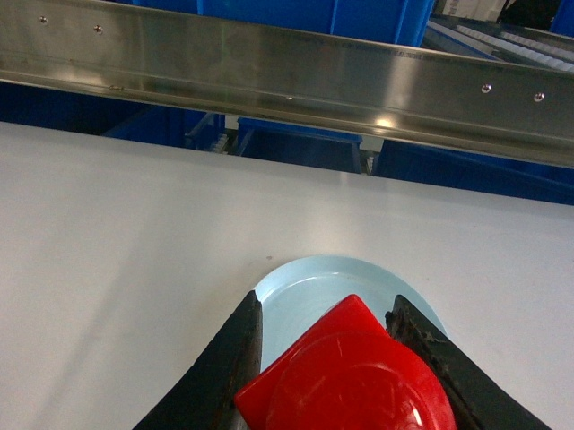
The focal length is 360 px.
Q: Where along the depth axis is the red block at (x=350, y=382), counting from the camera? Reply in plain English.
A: The red block at (x=350, y=382) has a depth from the camera of 0.061 meters.
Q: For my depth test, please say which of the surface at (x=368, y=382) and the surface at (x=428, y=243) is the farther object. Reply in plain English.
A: Comparing the surface at (x=428, y=243) and the surface at (x=368, y=382), the more distant object is the surface at (x=428, y=243).
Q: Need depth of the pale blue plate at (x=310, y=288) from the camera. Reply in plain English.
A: The distance from the camera to the pale blue plate at (x=310, y=288) is 0.346 meters.
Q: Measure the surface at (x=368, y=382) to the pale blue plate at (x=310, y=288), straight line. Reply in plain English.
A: In the real scene, the surface at (x=368, y=382) and the pale blue plate at (x=310, y=288) are separated by 0.289 meters, point to point.
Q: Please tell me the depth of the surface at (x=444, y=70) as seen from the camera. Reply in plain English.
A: From where the picture was taken, the surface at (x=444, y=70) is about 0.364 meters away.
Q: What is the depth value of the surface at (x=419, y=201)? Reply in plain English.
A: The surface at (x=419, y=201) lies at roughly 0.474 meters from the camera.
